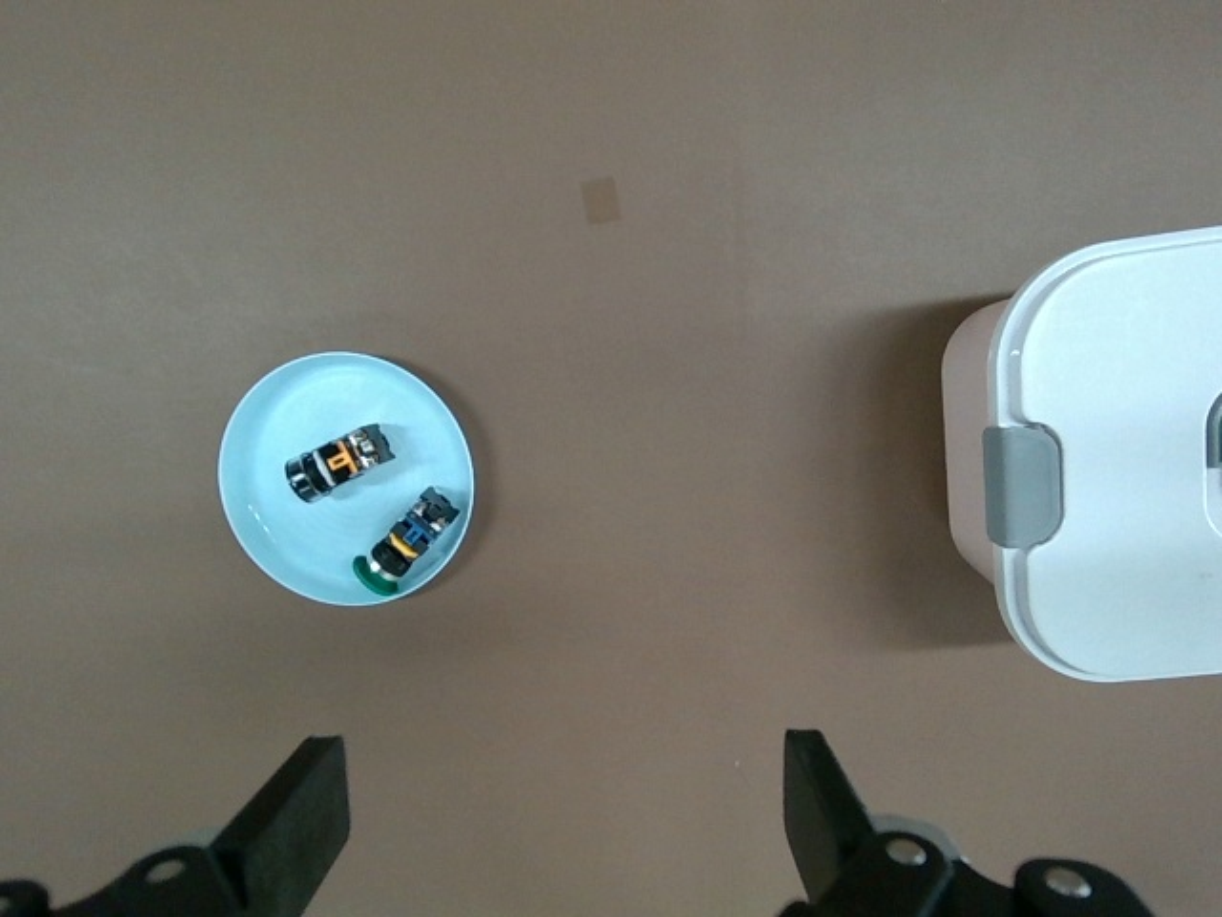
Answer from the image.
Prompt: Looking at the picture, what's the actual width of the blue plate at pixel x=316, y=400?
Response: 0.186 meters

